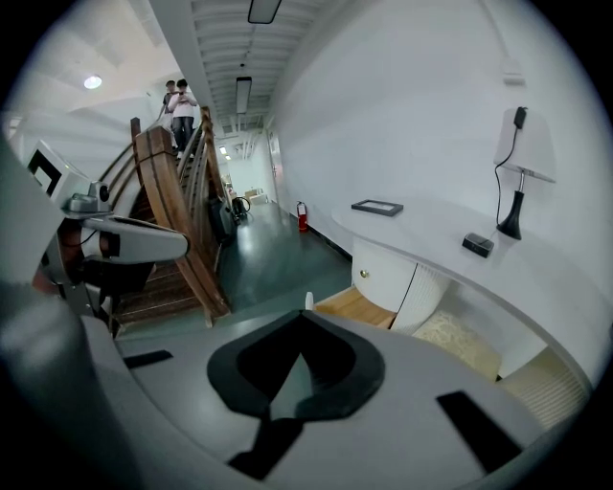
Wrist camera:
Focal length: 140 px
Estimate depth: the surface at [315, 257].
Answer:
around 162.6 cm
farther from camera: the surface at [340, 142] or the surface at [346, 311]?
Answer:
the surface at [340, 142]
closer one? the surface at [249, 335] / the surface at [334, 244]
Answer:
the surface at [249, 335]
If I drew a straight line from the surface at [315, 257] to the surface at [346, 311], how long would it be?
Answer:
around 109.4 cm
Depth estimate for the surface at [376, 164], please.
Answer:
around 83.2 cm
Depth to the surface at [208, 276], please.
Answer:
around 83.2 cm
how far is the surface at [208, 276] from the surface at [249, 335] in real life
Answer:
around 98.8 cm
What is the true 3D distance from the surface at [340, 142] to the surface at [376, 164]?
Answer:
around 44.2 cm
